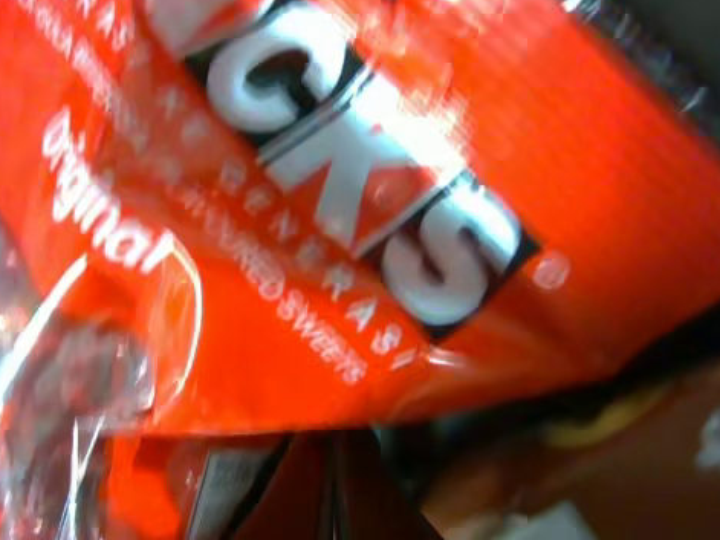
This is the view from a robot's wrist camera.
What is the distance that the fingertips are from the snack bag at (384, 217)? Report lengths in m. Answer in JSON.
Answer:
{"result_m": 0.052}
